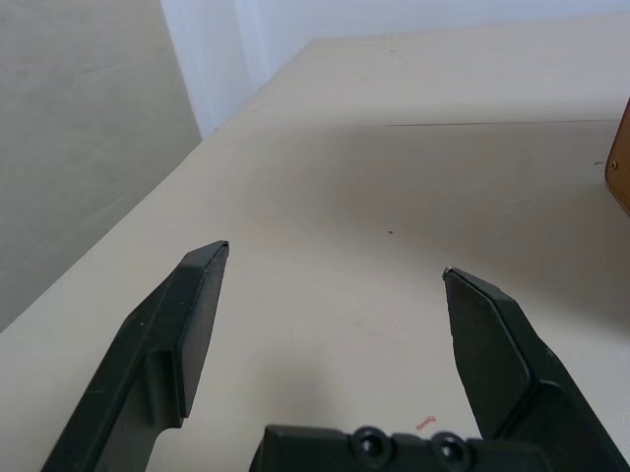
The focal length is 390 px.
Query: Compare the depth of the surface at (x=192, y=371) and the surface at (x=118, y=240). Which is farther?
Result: the surface at (x=118, y=240)
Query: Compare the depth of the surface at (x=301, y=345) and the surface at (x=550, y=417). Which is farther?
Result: the surface at (x=301, y=345)
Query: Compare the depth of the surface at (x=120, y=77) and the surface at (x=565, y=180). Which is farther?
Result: the surface at (x=120, y=77)
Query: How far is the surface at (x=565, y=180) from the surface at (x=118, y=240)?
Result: 324 mm
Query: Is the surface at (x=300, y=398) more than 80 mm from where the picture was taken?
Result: yep
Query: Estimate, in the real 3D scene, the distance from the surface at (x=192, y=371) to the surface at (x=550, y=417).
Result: 67 mm
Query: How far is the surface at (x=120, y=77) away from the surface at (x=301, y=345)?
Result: 569 mm
